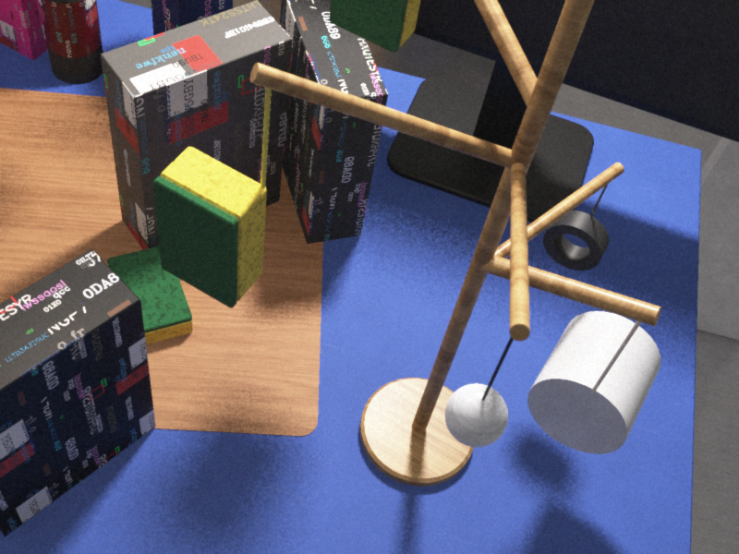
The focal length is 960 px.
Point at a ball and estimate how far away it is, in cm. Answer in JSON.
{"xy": [476, 415], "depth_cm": 47.3}
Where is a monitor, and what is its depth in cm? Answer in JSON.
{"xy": [609, 61], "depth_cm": 96.7}
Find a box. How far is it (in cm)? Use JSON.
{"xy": [194, 105], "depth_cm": 84.1}
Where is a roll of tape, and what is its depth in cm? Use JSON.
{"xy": [572, 252], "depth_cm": 82.3}
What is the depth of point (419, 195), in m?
1.069
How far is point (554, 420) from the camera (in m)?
0.759
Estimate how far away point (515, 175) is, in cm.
56.5
